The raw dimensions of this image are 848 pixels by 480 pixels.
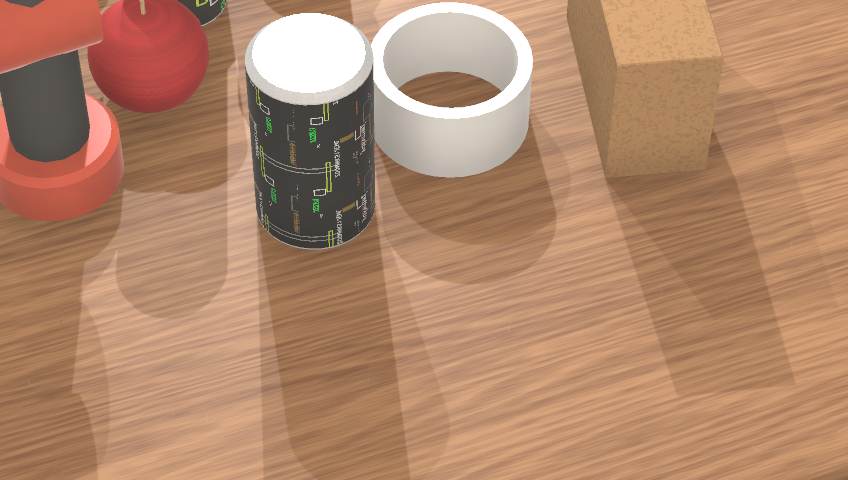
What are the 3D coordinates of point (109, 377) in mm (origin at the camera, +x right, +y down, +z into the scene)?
(-164, 72, 1102)

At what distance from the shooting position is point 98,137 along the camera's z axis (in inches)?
45.83

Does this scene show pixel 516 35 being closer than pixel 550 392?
No

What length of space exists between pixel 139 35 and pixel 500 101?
204mm

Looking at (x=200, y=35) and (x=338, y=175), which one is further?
(x=200, y=35)

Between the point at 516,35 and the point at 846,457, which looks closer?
the point at 846,457

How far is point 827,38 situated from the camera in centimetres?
127.0

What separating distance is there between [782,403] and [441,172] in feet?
0.77

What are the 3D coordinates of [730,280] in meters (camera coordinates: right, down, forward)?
(0.166, 0.022, 1.148)

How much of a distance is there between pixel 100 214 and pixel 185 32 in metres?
0.11

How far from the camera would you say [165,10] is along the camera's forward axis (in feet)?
3.91

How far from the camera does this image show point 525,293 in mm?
1140

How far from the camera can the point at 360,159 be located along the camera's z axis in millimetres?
1117

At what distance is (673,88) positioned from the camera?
1145 millimetres

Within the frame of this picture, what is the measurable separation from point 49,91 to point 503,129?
0.823 feet

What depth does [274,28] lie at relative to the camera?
1.10 metres

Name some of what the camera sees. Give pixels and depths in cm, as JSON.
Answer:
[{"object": "can", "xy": [312, 129], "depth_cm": 108.1}]

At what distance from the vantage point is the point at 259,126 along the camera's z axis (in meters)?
1.10
